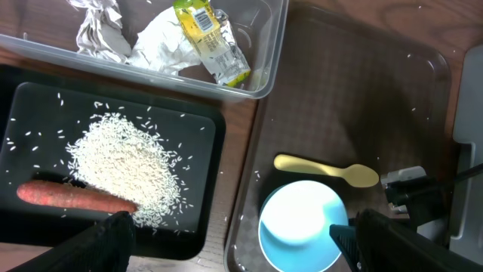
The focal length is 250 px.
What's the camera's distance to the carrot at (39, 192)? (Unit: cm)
~28.0 cm
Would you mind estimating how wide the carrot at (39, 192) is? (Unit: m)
~0.024 m
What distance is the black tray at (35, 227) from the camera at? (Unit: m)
~0.296 m
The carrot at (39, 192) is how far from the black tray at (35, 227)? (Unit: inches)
~2.0 in
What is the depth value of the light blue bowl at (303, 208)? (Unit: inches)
~13.6 in
